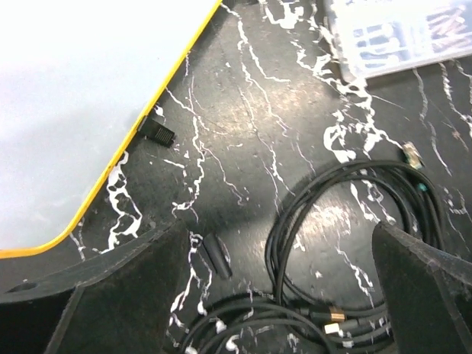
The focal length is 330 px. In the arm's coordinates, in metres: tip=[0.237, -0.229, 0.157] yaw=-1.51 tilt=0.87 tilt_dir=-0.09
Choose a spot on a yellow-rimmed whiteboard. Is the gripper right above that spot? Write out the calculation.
Yellow-rimmed whiteboard: pixel (72, 61)
Going straight down, the gripper lands at: (253, 203)
Gap right in the picture ≈ -0.142 m
Gap up in the picture ≈ 0.114 m
Picture right, in the arm's axes = (cos(yaw), sin(yaw)) = (cos(-1.51), sin(-1.51)) = (0.061, -0.998)
Picture up, in the arm's axes = (-sin(yaw), cos(yaw)) = (0.998, 0.061)
Move = gap right × picture right + gap up × picture up = -0.142 × (0.061, -0.998) + 0.114 × (0.998, 0.061) = (0.105, 0.149) m
New position = tip + move = (0.237, -0.229) + (0.105, 0.149) = (0.342, -0.080) m
Length of the move = √(0.105² + 0.149²) = 0.182 m
Lined up (within 0.02 m)? 0.182 ≥ 0.02, so no
